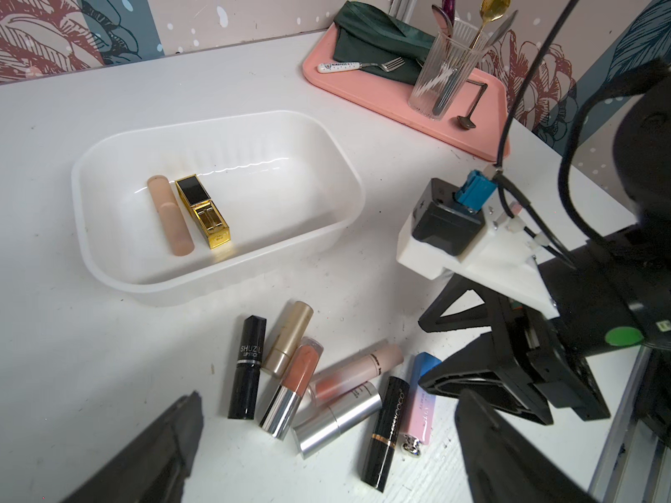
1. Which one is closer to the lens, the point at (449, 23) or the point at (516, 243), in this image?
point at (516, 243)
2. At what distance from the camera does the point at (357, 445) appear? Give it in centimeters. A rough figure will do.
24
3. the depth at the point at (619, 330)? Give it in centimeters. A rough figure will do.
15
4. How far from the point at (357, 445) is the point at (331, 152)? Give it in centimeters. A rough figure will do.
27
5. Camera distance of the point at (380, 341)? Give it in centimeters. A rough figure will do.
29
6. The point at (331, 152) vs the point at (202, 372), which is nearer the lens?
point at (202, 372)
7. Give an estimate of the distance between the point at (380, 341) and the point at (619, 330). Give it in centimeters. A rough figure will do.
18
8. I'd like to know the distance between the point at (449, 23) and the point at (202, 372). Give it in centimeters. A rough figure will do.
50
